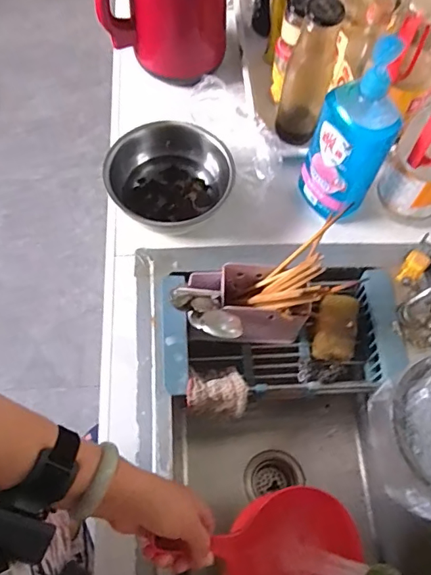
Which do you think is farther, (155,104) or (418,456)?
(155,104)

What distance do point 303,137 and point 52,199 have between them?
4.029 feet

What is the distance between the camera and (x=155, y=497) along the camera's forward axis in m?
0.419

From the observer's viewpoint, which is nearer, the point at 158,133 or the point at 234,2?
the point at 158,133

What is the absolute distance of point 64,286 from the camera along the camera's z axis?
1.667 m

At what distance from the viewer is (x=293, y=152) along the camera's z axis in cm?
85.9

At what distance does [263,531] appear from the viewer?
56.4 centimetres

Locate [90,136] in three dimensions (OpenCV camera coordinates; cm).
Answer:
(-48.7, -57.5, 191.1)

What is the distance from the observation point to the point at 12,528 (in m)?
0.367

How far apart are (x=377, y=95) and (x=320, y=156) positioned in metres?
0.128

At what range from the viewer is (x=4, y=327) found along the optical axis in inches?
60.86

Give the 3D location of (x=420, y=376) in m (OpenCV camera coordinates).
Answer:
(0.293, 0.130, 0.663)

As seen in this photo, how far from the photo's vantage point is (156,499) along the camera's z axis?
419 mm

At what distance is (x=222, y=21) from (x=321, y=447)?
2.680ft

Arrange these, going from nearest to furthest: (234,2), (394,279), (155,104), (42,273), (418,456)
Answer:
(418,456) < (394,279) < (155,104) < (234,2) < (42,273)

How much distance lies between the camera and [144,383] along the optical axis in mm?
689

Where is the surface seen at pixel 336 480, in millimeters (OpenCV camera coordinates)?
(229, 369, 864)

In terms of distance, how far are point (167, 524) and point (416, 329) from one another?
508 millimetres

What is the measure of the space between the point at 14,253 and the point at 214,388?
1270 mm

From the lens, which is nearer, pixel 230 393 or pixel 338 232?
pixel 230 393

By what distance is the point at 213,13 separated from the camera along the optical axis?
35.37 inches

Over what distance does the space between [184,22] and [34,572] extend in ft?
2.948

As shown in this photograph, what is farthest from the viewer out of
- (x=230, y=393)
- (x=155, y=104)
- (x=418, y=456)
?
(x=155, y=104)
